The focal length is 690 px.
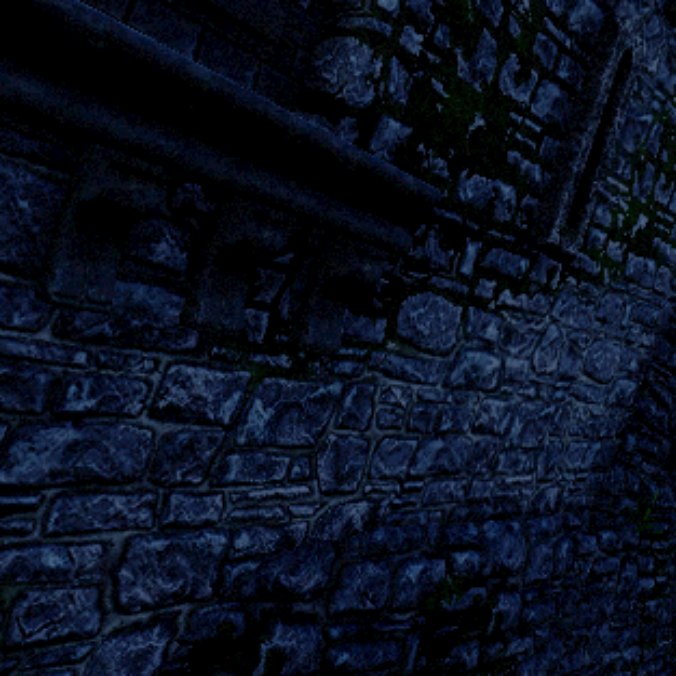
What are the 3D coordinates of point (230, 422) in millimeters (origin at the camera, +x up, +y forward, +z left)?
(-576, 4972, 714)

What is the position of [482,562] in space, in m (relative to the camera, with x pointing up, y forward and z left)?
(-2.36, 7.27, -1.56)

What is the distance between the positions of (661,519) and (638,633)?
1803 mm

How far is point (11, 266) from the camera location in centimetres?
379

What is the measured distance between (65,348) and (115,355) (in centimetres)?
29

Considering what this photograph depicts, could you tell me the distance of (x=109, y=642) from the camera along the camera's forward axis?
16.0 feet

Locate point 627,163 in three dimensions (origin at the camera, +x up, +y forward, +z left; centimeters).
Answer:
(201, 749, -334)

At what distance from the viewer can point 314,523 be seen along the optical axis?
5.83 m

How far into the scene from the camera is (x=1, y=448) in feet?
13.3

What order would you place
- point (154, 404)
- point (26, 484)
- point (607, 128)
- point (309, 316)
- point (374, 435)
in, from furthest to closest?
point (607, 128)
point (374, 435)
point (309, 316)
point (154, 404)
point (26, 484)

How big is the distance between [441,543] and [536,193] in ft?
11.9

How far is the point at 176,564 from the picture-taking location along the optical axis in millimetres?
5041

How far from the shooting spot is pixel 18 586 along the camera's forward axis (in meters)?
4.35

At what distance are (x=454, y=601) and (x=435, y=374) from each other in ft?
7.84

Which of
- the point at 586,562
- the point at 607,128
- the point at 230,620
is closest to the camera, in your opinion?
the point at 230,620

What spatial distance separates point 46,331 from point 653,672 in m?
10.9

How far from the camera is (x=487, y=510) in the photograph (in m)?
7.59

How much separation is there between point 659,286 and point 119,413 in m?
7.38

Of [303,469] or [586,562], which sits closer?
[303,469]

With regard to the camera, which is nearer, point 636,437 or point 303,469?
point 303,469

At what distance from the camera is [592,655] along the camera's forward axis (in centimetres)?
954

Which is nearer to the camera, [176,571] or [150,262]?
[150,262]

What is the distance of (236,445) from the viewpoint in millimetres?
5071
